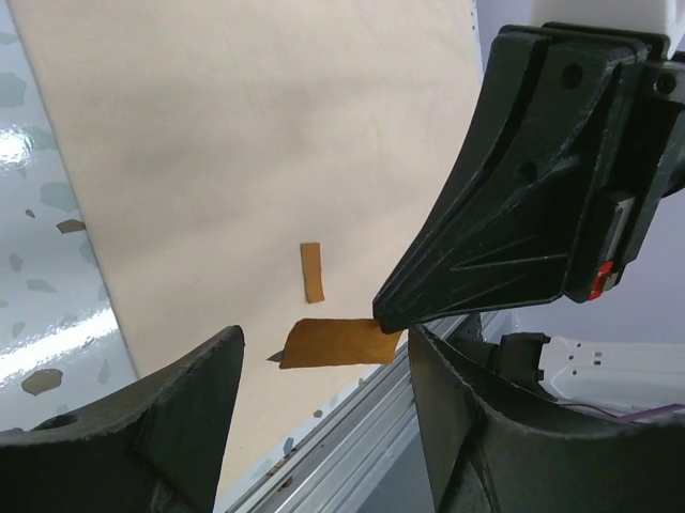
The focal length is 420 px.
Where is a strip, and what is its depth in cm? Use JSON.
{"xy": [319, 342], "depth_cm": 16.5}
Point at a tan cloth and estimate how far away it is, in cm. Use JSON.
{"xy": [231, 133], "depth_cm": 32.1}
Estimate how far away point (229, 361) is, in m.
0.126
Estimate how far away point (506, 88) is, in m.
0.152
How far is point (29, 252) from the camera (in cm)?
22.7
